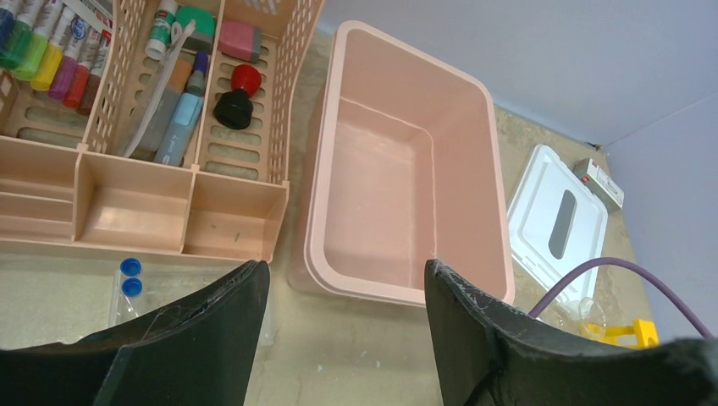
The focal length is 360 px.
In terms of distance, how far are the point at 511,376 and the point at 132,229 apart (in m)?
0.352

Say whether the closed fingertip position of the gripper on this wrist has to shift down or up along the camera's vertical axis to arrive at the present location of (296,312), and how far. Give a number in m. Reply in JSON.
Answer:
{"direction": "down", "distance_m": 0.090}

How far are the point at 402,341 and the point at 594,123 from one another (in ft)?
2.248

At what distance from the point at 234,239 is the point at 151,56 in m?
0.228

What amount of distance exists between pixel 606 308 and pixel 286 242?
1.952 ft

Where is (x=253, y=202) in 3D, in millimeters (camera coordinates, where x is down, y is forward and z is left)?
(-4, 367, 112)

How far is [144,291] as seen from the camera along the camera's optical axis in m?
0.335

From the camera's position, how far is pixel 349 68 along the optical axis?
421 mm

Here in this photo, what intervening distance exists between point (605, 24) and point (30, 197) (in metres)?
0.757

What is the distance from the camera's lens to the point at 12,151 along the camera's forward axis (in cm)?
26.8

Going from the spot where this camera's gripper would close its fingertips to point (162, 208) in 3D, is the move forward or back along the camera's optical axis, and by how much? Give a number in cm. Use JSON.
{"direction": "forward", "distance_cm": 19.5}

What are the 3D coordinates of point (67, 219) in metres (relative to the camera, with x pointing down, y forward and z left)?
(0.011, 0.311, 0.257)

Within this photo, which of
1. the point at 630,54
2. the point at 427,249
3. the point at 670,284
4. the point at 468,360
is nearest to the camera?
the point at 468,360

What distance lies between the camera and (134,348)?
0.203 feet

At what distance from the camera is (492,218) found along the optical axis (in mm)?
385

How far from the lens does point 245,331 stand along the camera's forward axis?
0.118m

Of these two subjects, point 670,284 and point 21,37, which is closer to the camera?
point 21,37

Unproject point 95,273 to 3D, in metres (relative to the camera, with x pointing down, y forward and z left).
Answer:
(0.060, 0.323, 0.242)

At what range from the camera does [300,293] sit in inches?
15.84

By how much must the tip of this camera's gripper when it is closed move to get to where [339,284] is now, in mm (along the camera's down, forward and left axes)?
(33, 123, 11)

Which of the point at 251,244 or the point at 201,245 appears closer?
the point at 201,245

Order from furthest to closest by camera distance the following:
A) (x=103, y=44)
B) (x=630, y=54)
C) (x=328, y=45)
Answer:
(x=630, y=54)
(x=328, y=45)
(x=103, y=44)

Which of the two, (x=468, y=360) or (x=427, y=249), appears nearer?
(x=468, y=360)

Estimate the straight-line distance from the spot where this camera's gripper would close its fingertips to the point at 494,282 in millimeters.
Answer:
257

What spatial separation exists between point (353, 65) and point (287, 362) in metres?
0.332

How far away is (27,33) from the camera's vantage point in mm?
294

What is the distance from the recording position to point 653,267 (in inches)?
29.11
